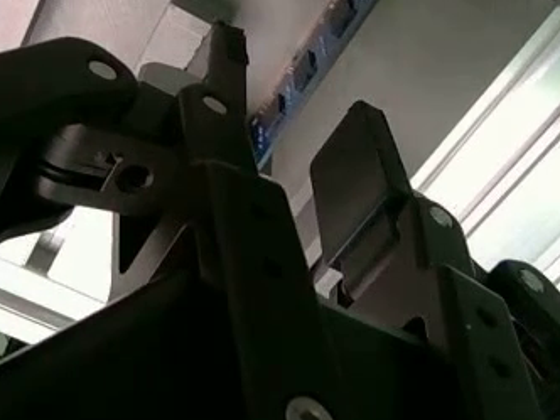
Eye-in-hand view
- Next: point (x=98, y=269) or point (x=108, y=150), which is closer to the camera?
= point (x=108, y=150)
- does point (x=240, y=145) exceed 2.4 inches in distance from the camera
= Yep.
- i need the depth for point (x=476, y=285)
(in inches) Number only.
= 4.0
